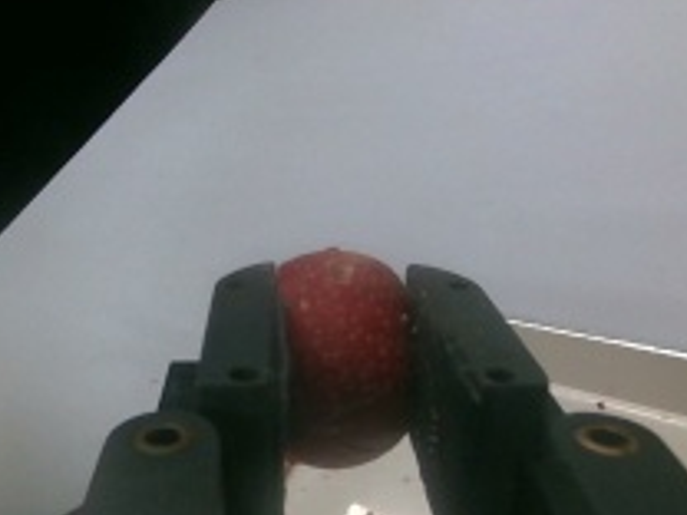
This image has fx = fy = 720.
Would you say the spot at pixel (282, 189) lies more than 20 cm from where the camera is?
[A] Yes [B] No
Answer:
[A] Yes
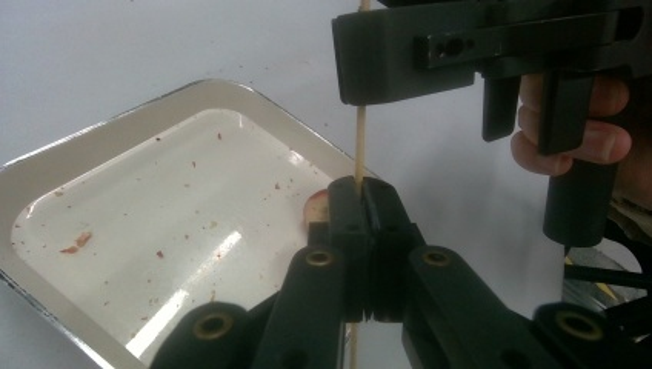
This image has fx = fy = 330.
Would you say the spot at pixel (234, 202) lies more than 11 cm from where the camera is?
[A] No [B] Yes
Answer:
[B] Yes
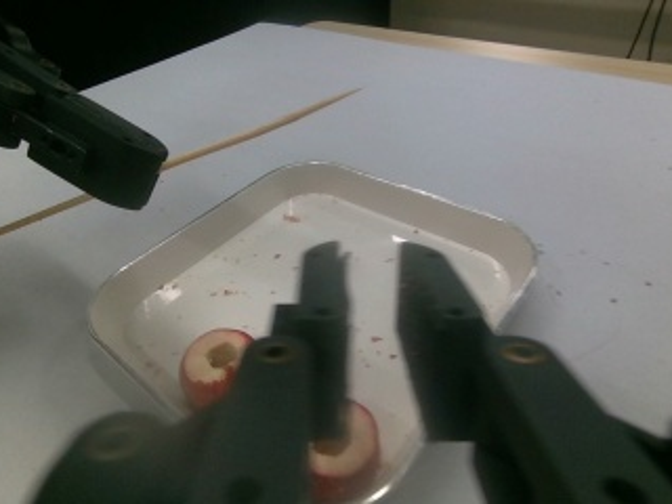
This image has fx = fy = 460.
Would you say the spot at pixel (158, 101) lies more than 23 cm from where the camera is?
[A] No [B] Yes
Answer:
[B] Yes
